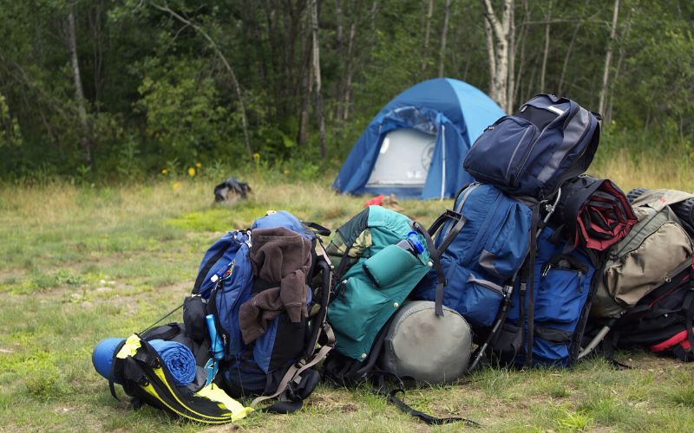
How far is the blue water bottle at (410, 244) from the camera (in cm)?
407.8
